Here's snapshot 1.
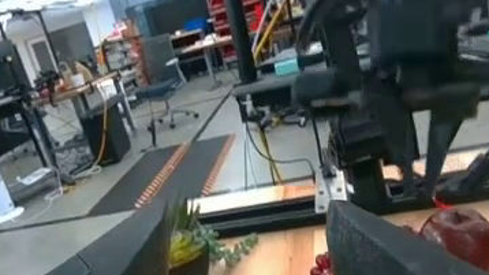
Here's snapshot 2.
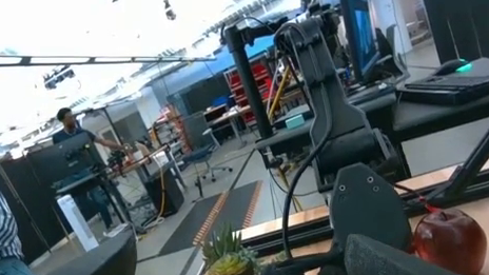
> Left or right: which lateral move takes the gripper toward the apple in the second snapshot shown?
right
